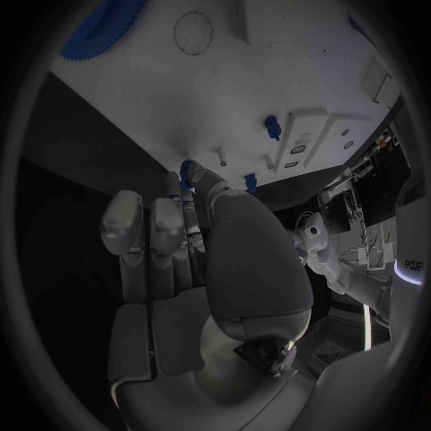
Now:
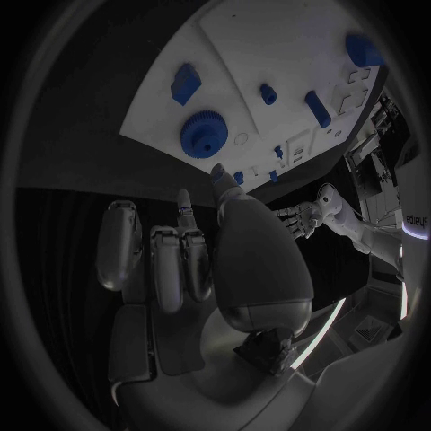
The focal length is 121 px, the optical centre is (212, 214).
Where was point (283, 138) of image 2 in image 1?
[287, 103]
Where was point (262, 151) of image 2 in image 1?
[244, 113]
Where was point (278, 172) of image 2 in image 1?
[259, 180]
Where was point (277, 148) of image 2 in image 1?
[273, 121]
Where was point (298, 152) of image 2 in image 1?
[297, 150]
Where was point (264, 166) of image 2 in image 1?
[240, 158]
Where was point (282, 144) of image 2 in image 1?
[281, 117]
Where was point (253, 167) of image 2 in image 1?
[221, 150]
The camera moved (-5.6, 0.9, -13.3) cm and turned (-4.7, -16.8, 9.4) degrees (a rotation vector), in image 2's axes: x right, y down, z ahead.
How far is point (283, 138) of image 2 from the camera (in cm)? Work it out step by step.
Same point in image 1: (287, 103)
Lens distortion: too large to triangulate
Estimated depth ≈ 18.8 cm
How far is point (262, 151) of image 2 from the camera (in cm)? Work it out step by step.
Same point in image 1: (244, 113)
Lens distortion: too large to triangulate
Estimated depth ≈ 21.1 cm
